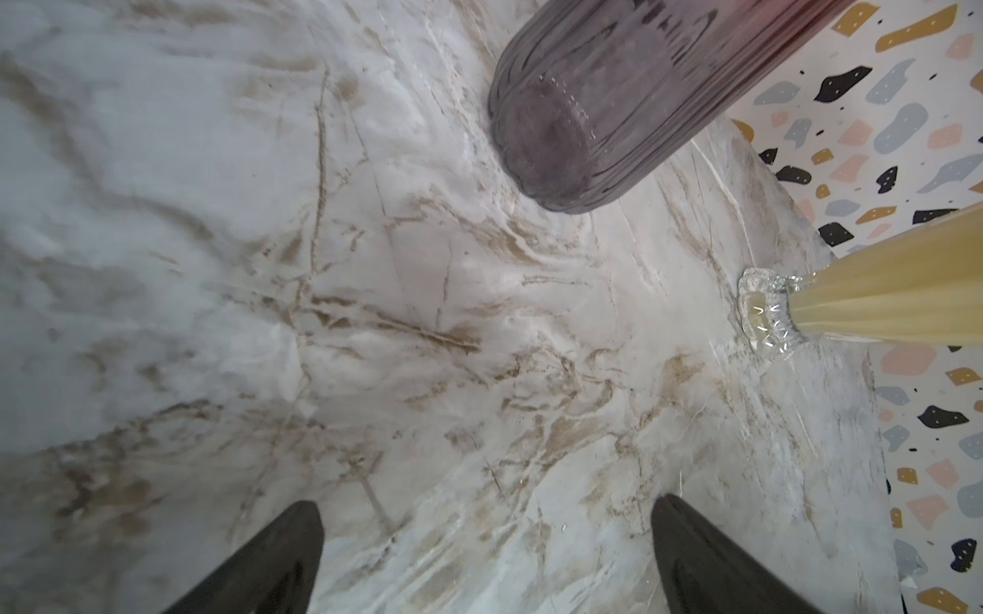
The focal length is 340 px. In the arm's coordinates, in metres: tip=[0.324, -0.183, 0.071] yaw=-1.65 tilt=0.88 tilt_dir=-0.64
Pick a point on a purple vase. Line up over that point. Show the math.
Purple vase: at (611, 106)
Spot straight below the gripper: (408, 479)
Gap right in the image ≈ 0.063 m
Gap up in the image ≈ 0.151 m
Image right, in the arm's axes = (cos(yaw), sin(yaw)) = (cos(-1.65), sin(-1.65)) = (-0.079, -0.997)
Image up, in the arm's axes = (-sin(yaw), cos(yaw)) = (0.997, -0.079)
Move = gap right × image right + gap up × image up = 0.063 × (-0.079, -0.997) + 0.151 × (0.997, -0.079) = (0.146, -0.075) m
Goal = tip + move = (0.324, -0.183) + (0.146, -0.075) = (0.470, -0.258) m
Length of the move = √(0.146² + (-0.075)²) = 0.164 m
Lined up before the move (within 0.02 m)? 0.164 ≥ 0.02, so no
